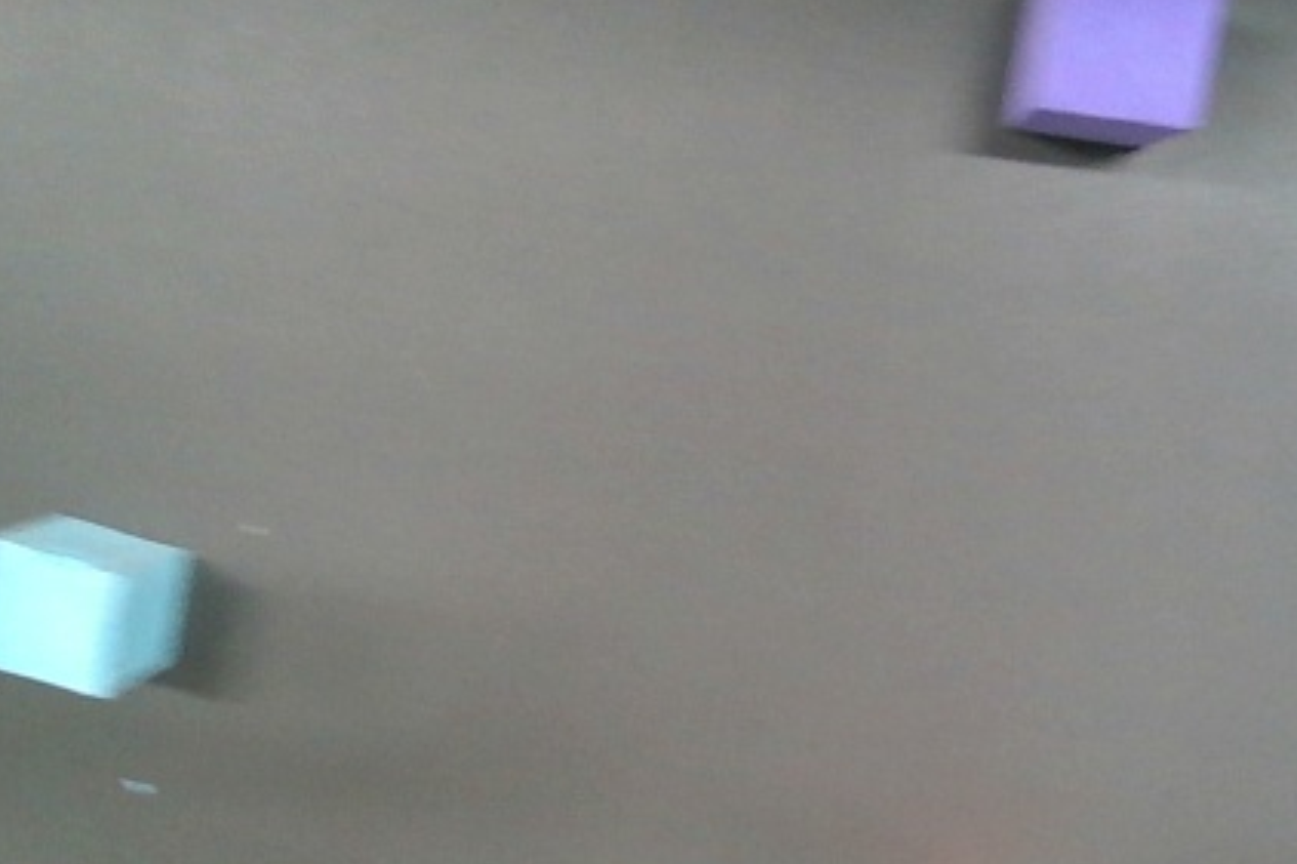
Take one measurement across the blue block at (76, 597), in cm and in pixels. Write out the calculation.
Physical size ≈ 8.1 cm
Opposite edges: (52, 687), (97, 524)
Size in the image = √((97 - 52)² + (687 - 524)²) = 169 px
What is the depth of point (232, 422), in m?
0.554
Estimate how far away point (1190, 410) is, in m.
0.530
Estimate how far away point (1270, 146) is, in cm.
50.4
